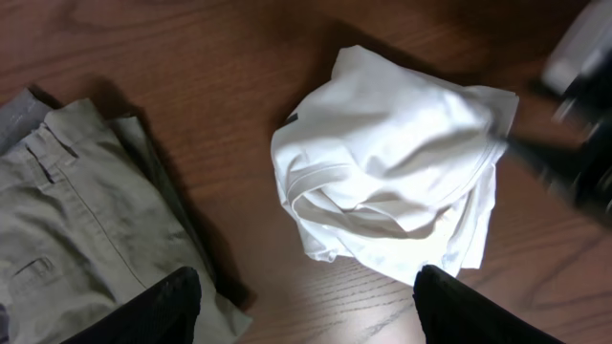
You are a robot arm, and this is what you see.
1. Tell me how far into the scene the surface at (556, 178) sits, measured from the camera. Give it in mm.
179 millimeters.
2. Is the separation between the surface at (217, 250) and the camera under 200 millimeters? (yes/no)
No.
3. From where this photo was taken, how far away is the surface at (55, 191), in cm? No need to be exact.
27 centimeters.
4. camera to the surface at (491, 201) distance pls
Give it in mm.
284 millimeters.
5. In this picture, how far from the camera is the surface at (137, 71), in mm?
349 millimeters.
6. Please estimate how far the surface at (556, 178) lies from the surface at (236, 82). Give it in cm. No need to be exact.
30 centimeters.
